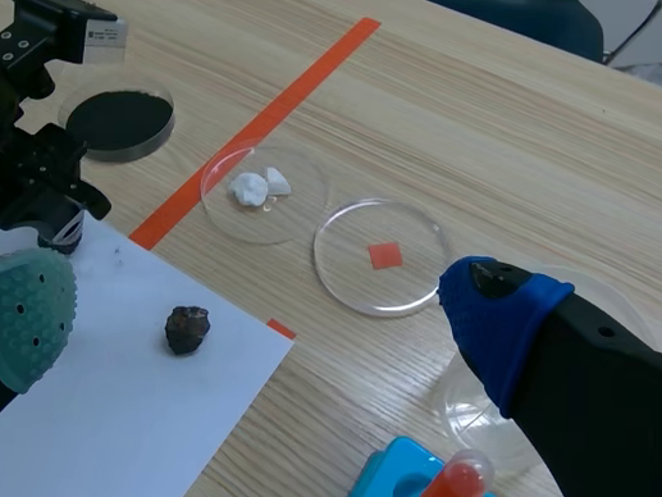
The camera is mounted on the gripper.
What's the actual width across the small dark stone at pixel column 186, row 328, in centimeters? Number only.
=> 2.4
